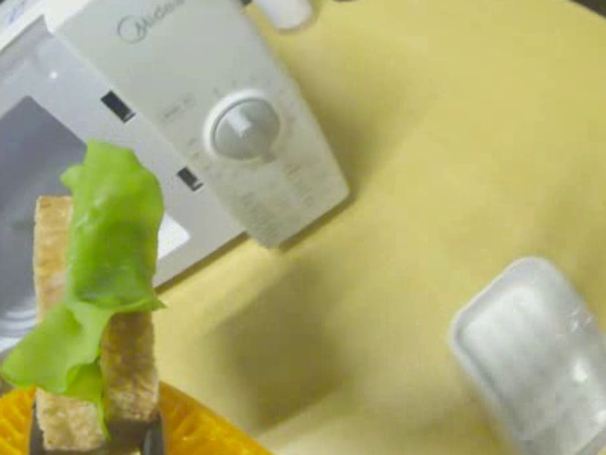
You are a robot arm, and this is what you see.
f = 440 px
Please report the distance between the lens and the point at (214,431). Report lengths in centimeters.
10.6
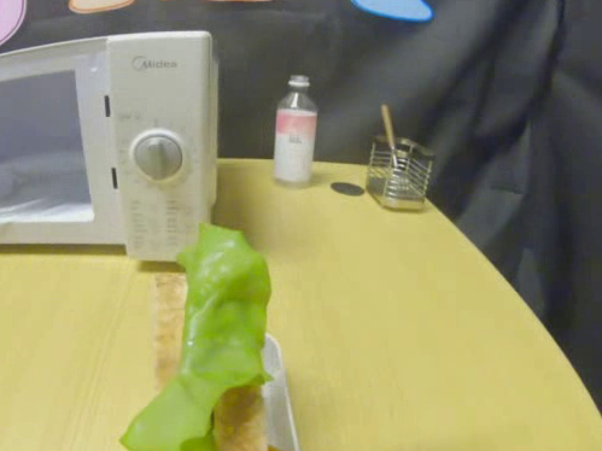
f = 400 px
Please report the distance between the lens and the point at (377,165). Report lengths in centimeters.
60.3
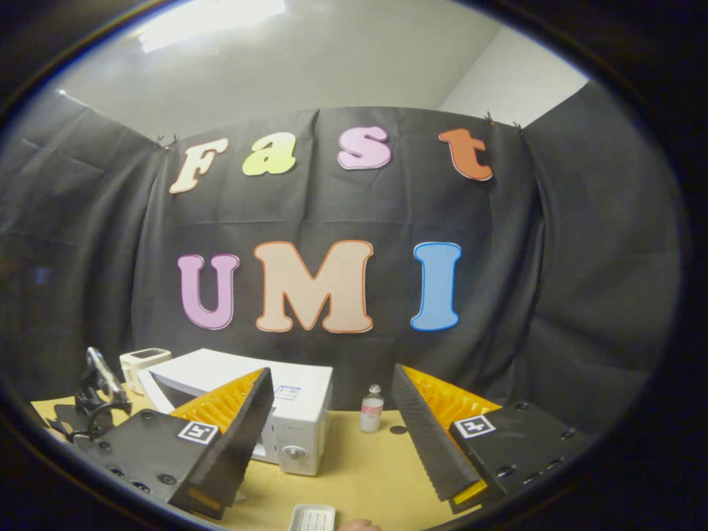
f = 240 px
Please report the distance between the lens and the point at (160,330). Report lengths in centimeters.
66.8
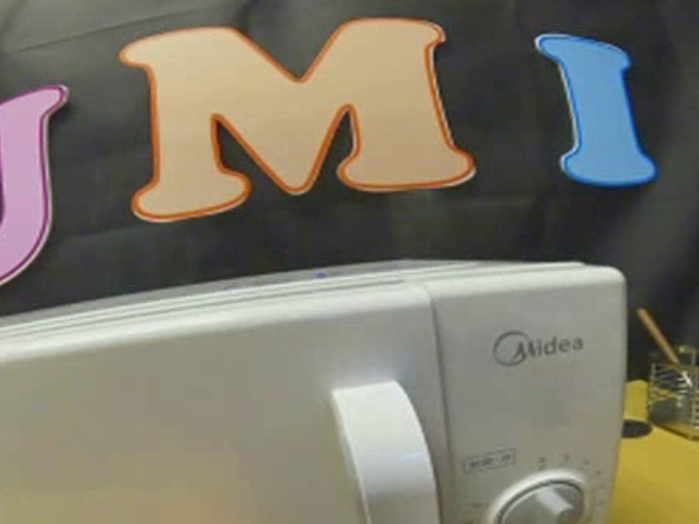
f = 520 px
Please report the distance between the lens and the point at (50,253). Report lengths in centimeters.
49.9
